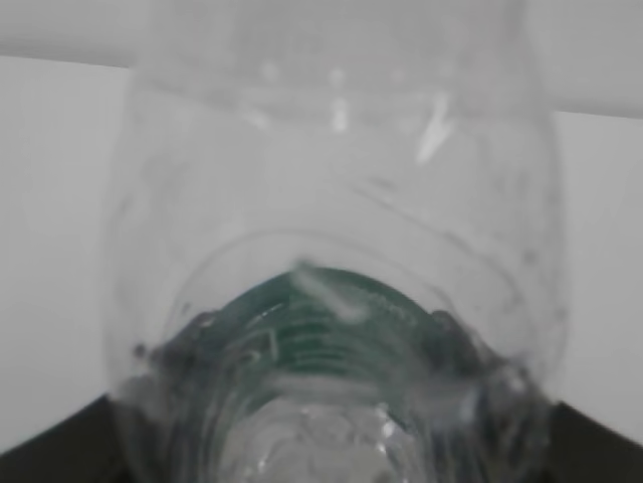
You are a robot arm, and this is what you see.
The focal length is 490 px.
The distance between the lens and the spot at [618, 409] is 20.0 cm.
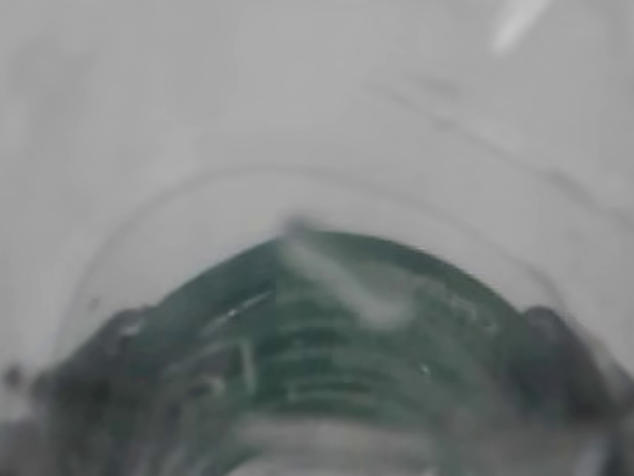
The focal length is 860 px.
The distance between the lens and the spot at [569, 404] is 9.6 cm.
